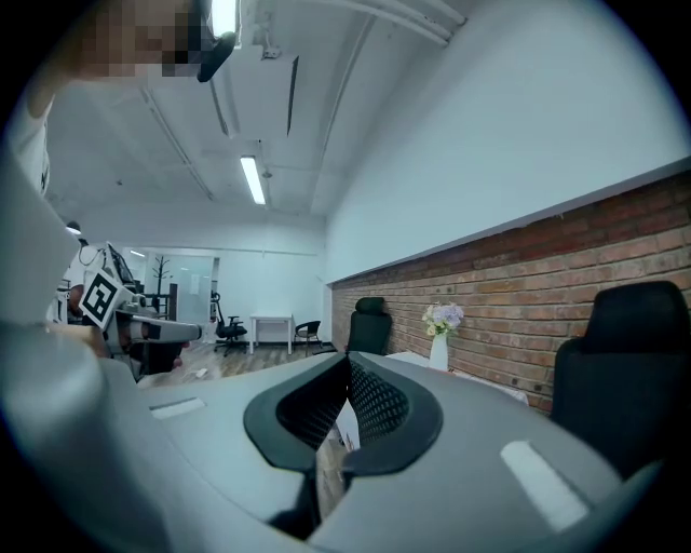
[request] how far the surface at x=218, y=364 from the surface at x=255, y=309
[reply] ~4.6 ft
[request] Find the difference in distance from the camera, the surface at x=218, y=183 versus the surface at x=349, y=386.
[reply] ~8.3 ft
[request] How far is the surface at x=349, y=386 located from the surface at x=427, y=354?
[reply] ~3.6 ft
